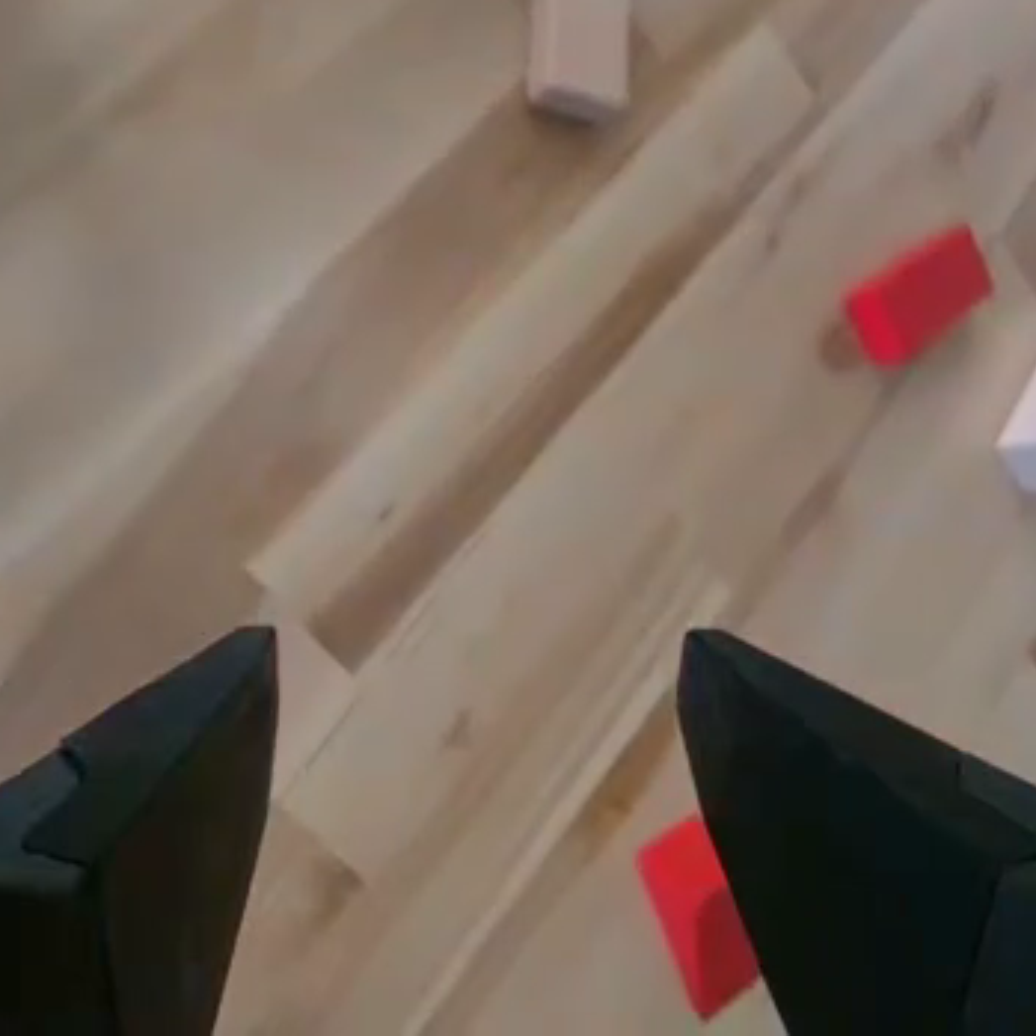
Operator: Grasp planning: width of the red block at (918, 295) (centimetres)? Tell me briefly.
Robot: The red block at (918, 295): about 3.5 cm.
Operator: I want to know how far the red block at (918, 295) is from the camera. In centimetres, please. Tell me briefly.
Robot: The red block at (918, 295) sits about 35.7 cm away.
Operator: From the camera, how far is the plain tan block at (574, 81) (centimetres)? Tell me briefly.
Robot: Approximately 30.2 cm.
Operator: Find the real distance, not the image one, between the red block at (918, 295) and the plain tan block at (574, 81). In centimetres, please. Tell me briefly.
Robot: Close to 15.9 cm.
